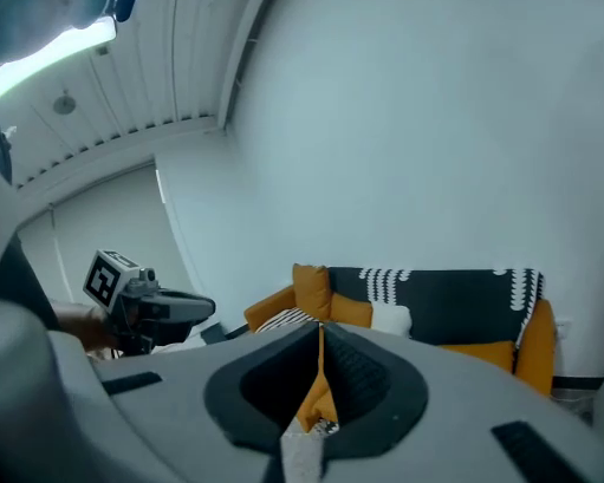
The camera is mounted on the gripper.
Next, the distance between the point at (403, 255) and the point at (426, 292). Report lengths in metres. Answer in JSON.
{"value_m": 0.20}
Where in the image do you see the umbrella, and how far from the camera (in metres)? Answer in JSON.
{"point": null, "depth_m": null}
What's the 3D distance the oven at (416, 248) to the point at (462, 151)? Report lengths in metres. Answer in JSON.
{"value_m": null}
